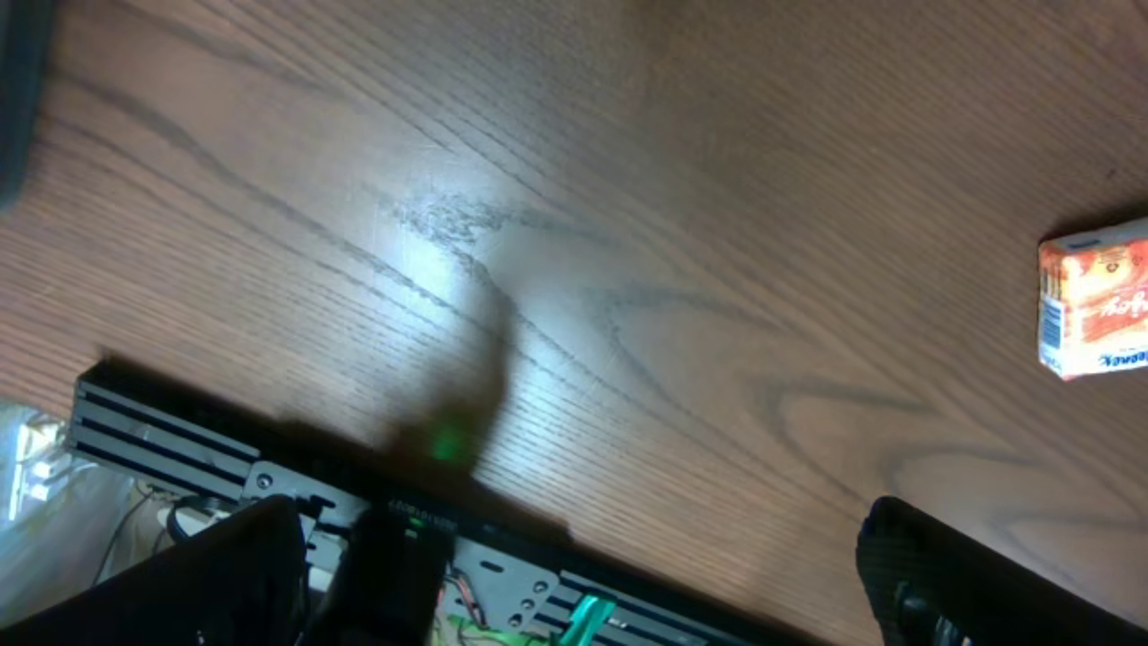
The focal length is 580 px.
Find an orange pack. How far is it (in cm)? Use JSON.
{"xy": [1095, 268], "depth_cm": 27.6}
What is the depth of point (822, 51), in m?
0.260
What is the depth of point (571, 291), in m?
0.314
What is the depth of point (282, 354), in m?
0.332
